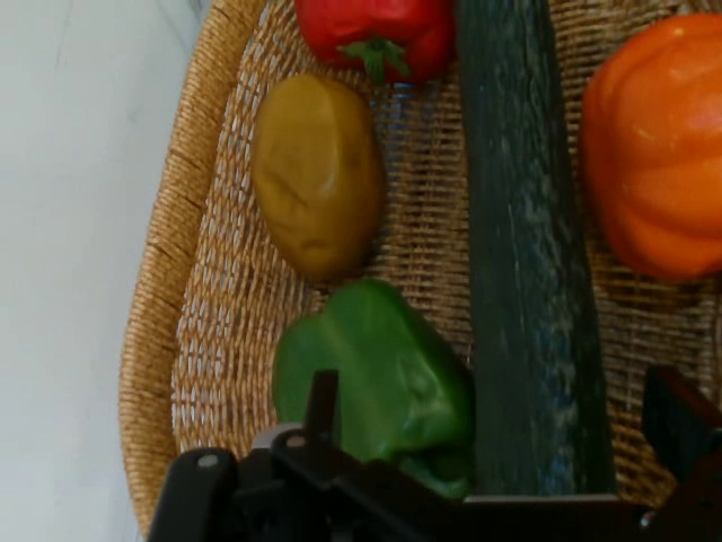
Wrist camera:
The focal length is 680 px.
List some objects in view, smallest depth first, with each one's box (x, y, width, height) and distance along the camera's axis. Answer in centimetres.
- dark green cucumber: [457, 0, 159, 495]; 19.5 cm
- orange pumpkin: [580, 14, 142, 266]; 19.8 cm
- green bell pepper: [273, 279, 201, 219]; 22.6 cm
- brown potato: [250, 75, 136, 206]; 28.0 cm
- red bell pepper: [294, 0, 161, 82]; 29.1 cm
- woven wicker basket: [120, 0, 602, 532]; 31.7 cm

